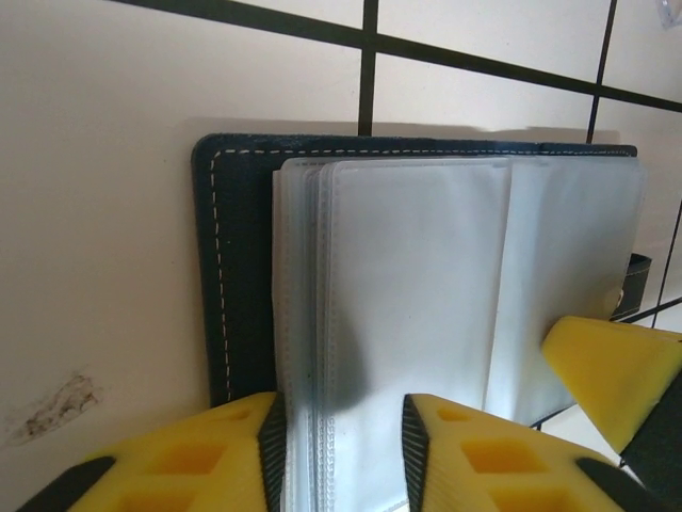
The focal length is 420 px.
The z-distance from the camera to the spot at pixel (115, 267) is 2.9 inches.
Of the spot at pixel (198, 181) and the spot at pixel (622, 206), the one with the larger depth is the spot at pixel (622, 206).
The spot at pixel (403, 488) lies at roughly 4.4 inches from the camera.
